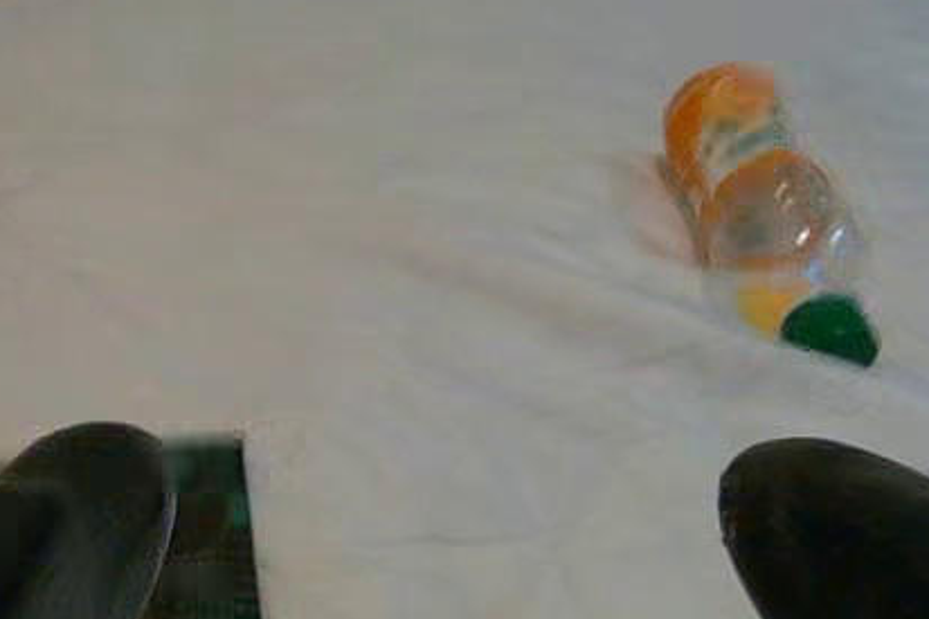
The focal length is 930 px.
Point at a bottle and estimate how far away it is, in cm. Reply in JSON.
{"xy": [779, 248], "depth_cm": 39.1}
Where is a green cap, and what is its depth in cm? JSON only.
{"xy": [831, 323], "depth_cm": 34.4}
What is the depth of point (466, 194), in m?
0.457
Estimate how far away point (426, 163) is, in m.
0.482
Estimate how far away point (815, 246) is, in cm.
39.3
